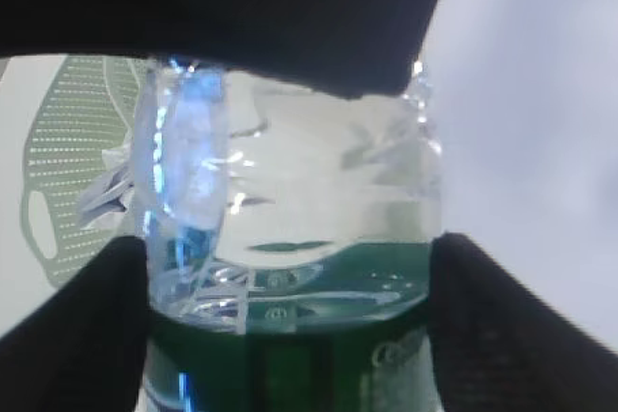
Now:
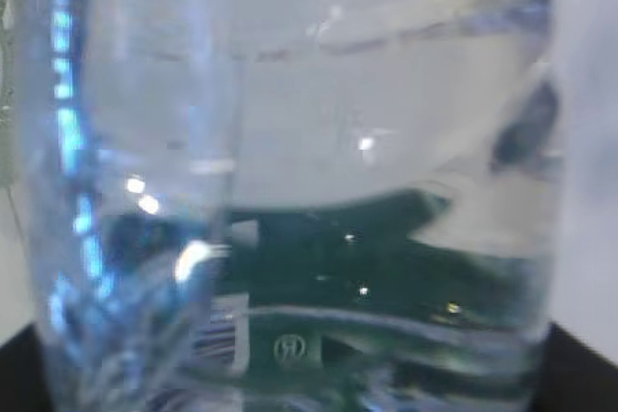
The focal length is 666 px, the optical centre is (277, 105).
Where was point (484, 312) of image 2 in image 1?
on the gripper
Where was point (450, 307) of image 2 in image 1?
on the gripper
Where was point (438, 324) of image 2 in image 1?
on the gripper
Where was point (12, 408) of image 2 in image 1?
on the gripper
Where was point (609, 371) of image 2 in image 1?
on the gripper
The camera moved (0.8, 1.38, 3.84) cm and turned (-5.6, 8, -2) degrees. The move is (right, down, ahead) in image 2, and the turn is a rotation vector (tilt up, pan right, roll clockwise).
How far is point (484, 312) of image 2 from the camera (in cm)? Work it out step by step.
Same point in image 1: it moves with the camera, so can't triangulate
Depth ≈ 9.1 cm
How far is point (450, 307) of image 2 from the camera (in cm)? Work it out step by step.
Same point in image 1: it moves with the camera, so can't triangulate
Depth ≈ 9.9 cm
